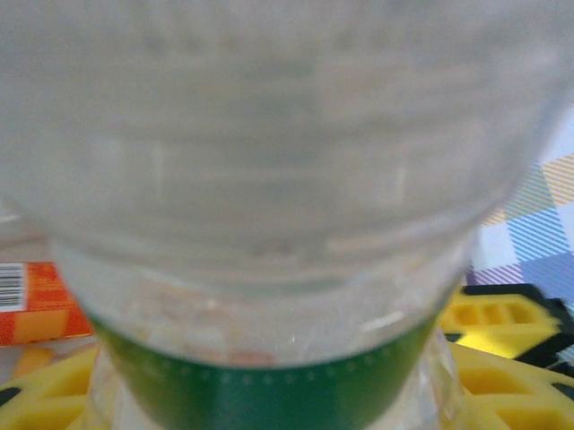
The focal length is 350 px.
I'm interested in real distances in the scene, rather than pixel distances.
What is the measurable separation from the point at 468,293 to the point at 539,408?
0.395 feet

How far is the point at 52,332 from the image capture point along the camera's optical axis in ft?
0.776

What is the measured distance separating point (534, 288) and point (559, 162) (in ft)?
2.150

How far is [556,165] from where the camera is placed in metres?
0.665

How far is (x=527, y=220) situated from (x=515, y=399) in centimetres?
77.3

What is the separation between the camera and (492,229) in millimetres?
738

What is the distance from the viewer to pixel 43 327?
23.2cm

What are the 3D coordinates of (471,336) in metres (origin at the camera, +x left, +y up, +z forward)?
(-0.081, -0.051, 0.149)

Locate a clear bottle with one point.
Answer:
(269, 180)

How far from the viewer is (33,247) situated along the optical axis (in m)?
0.279

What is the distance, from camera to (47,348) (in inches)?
9.61

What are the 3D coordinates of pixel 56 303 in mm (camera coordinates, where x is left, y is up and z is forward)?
(153, -59, 236)

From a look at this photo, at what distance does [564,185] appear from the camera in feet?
2.129

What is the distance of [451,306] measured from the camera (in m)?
0.160
